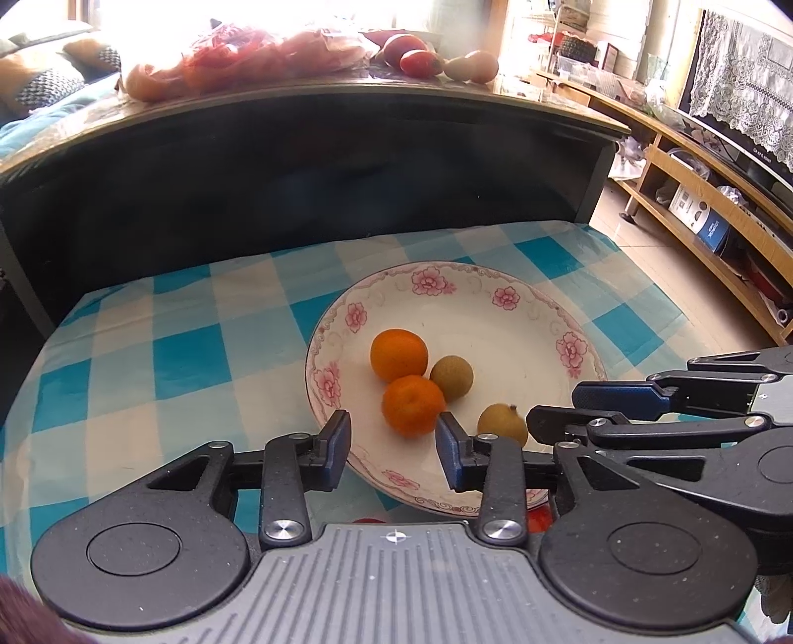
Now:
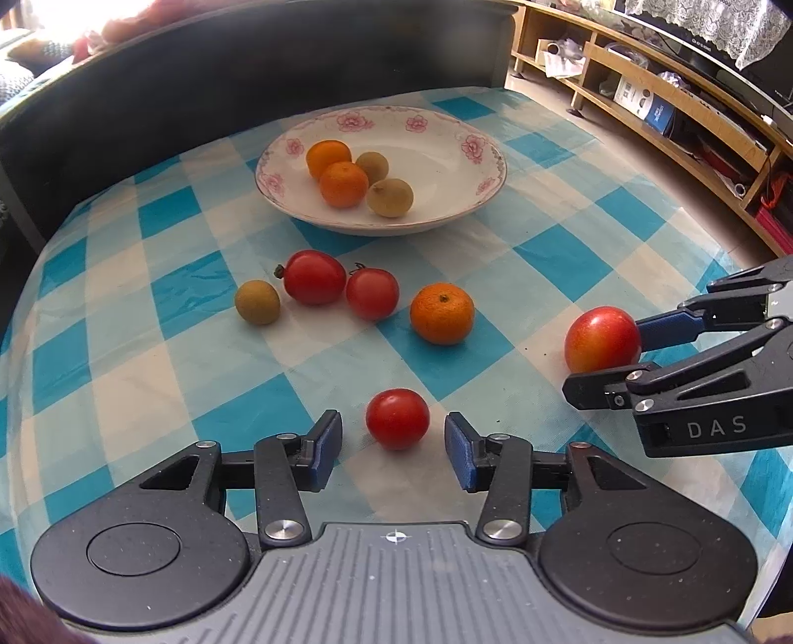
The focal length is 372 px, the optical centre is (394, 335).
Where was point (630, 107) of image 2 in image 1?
[684, 219]
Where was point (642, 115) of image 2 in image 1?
[696, 229]
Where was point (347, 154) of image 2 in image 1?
[426, 355]
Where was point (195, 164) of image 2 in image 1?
[226, 287]
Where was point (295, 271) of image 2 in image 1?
hidden
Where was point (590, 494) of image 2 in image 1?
on the gripper
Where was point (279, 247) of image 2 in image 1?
hidden
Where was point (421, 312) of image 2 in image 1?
hidden
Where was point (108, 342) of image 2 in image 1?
hidden
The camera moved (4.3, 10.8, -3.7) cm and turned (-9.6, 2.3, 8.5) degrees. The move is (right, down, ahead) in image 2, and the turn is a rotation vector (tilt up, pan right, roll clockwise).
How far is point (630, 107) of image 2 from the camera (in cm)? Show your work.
Same point in image 1: (684, 219)
Lens distortion: too large to triangulate
Depth by eye: about 87.9 cm
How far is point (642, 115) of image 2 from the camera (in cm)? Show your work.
Same point in image 1: (696, 229)
Lens distortion: too large to triangulate
Depth by eye: about 84.7 cm
